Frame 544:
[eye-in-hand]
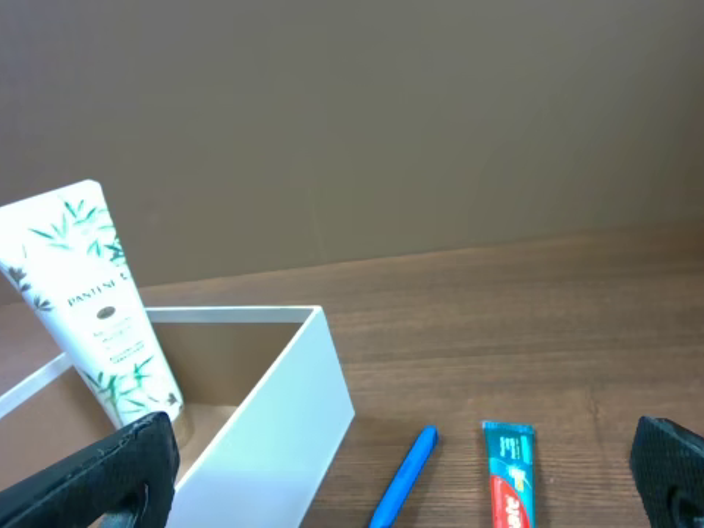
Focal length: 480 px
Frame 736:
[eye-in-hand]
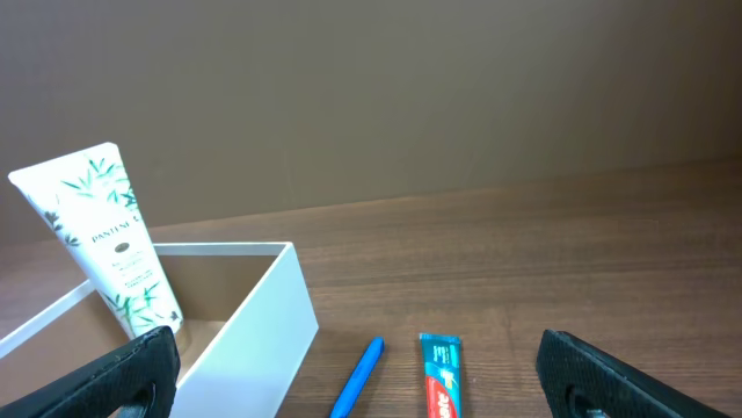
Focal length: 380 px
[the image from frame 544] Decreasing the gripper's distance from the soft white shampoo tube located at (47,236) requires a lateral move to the left.
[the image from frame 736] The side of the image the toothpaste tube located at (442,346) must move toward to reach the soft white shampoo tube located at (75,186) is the left.
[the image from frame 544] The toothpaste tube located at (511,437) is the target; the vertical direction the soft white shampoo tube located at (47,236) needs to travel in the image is down.
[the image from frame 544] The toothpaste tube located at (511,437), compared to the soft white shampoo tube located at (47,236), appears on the right side in the image.
